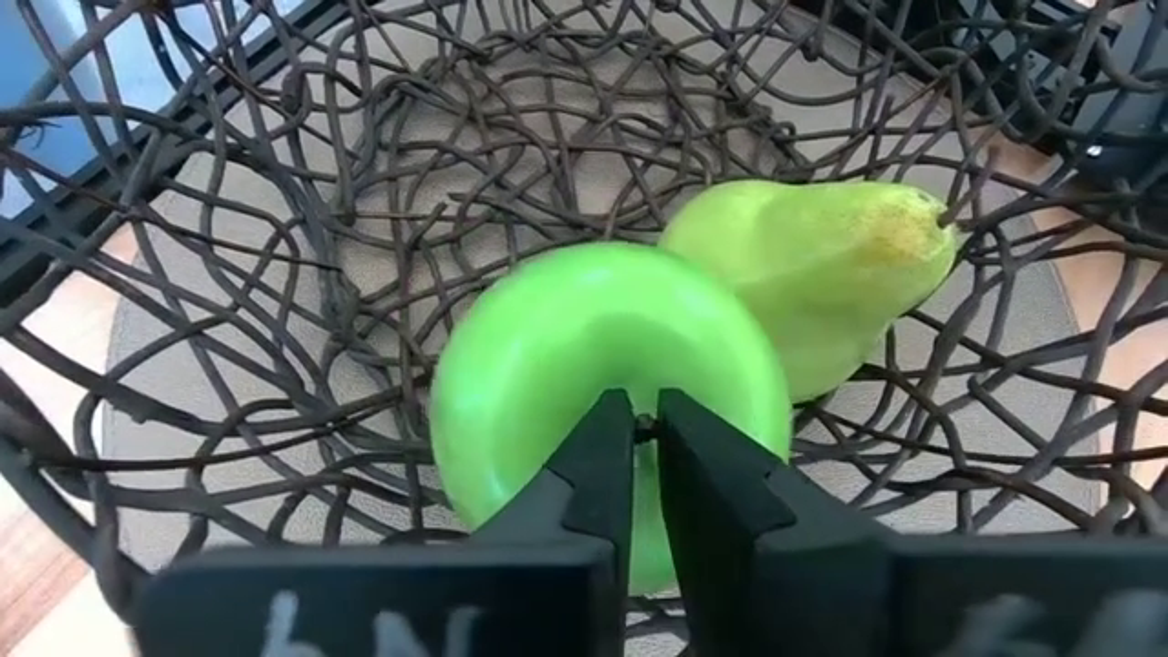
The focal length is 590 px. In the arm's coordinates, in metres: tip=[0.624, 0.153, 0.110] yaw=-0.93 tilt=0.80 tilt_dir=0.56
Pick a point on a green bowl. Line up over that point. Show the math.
Green bowl: pixel (606, 318)
Spot straight below the gripper: (590, 502)
Offset right in the picture ≈ -0.008 m, after correcting for the viewing angle (in raw pixels, the point is right of the landing spot)
Offset up in the picture ≈ 0.018 m
Picture right, in the arm's axes = (cos(yaw), sin(yaw)) = (cos(-0.93), sin(-0.93)) = (0.598, -0.802)
Picture up, in the arm's axes = (-sin(yaw), cos(yaw)) = (0.802, 0.598)
Move = offset right * picture right + offset up * picture up = -0.008 * (0.598, -0.802) + 0.018 * (0.802, 0.598) = (0.010, 0.017) m
Target = tip + move = (0.624, 0.153) + (0.010, 0.017) = (0.634, 0.170) m
Distance to move = sqrt(0.010^2 + 0.017^2) = 0.01972 m
Lined up already (within 0.02 m)? 0.01972 < 0.02, so yes
